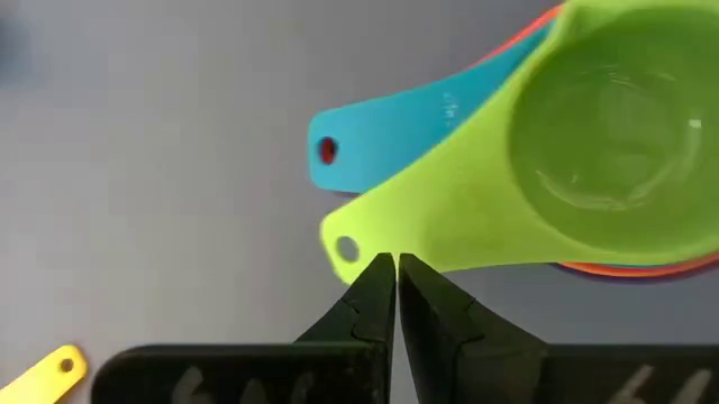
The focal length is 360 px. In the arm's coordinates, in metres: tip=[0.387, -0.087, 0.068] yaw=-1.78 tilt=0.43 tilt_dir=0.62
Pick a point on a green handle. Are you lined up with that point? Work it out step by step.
Green handle: at (392, 229)
Going straight down, the gripper lands at: (430, 236)
Offset right in the image ≈ -0.004 m
Offset up in the image ≈ 0.010 m
Image right, in the arm's axes = (cos(yaw), sin(yaw)) = (cos(-1.78), sin(-1.78)) = (-0.208, -0.978)
Image up, in the arm's axes = (-sin(yaw), cos(yaw)) = (0.978, -0.208)
Move = offset right · image right + offset up · image up = -0.004 · (-0.208, -0.978) + 0.010 · (0.978, -0.208) = (0.011, 0.002) m
Goal = tip + move = (0.387, -0.087) + (0.011, 0.002) = (0.398, -0.085) m
Length of the move = √(0.011² + 0.002²) = 0.011 m
Lined up (within 0.02 m)? 0.011 < 0.02, so yes
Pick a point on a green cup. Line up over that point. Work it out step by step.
Green cup: at (584, 124)
Going straight down, the gripper lands at: (430, 236)
Offset right in the image ≈ 0.053 m
Offset up in the image ≈ 0.044 m
Image right, in the arm's axes = (cos(yaw), sin(yaw)) = (cos(-1.78), sin(-1.78)) = (-0.208, -0.978)
Image up, in the arm's axes = (-sin(yaw), cos(yaw)) = (0.978, -0.208)
Move = offset right · image right + offset up · image up = 0.053 · (-0.208, -0.978) + 0.044 · (0.978, -0.208) = (0.032, -0.061) m
Goal = tip + move = (0.387, -0.087) + (0.032, -0.061) = (0.419, -0.148) m
Length of the move = √(0.032² + (-0.061)²) = 0.069 m
Already lined up (within 0.02 m)? 0.069 ≥ 0.02, so no
